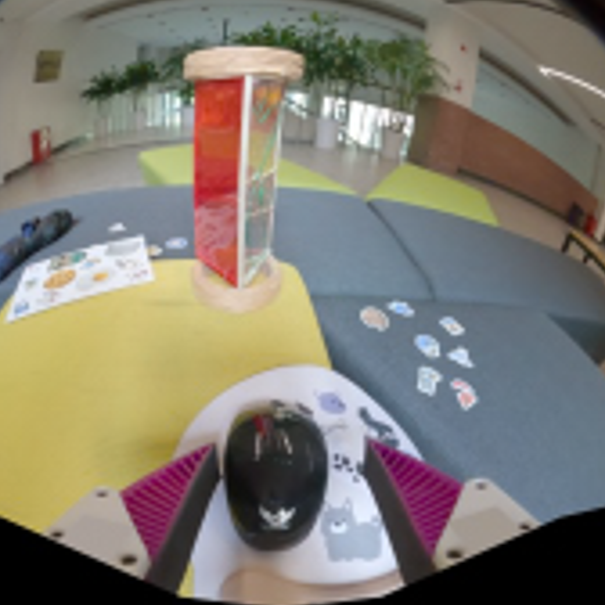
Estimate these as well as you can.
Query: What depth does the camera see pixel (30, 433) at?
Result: Maybe 16.5 cm.
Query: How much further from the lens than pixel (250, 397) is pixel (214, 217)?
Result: Close to 5.3 cm.
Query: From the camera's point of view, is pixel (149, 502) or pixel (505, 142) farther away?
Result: Pixel (505, 142) is deeper.
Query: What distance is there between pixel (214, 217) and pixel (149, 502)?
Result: Looks like 25.7 cm.
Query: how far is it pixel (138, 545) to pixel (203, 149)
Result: Roughly 29.4 cm.
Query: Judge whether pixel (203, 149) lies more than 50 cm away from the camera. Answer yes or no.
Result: no
